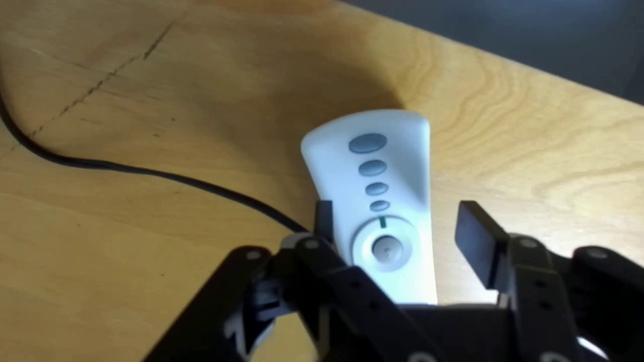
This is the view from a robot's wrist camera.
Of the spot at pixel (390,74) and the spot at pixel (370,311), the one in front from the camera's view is the spot at pixel (370,311).
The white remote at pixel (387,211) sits 17.3 centimeters from the camera.
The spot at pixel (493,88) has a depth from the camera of 19.3 centimeters.
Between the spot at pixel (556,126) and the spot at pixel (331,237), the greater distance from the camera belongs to the spot at pixel (556,126).
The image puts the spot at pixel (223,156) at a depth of 19.9 centimeters.
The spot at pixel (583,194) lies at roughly 21.2 centimeters from the camera.
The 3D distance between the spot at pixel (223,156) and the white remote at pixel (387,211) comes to 9.2 centimeters.
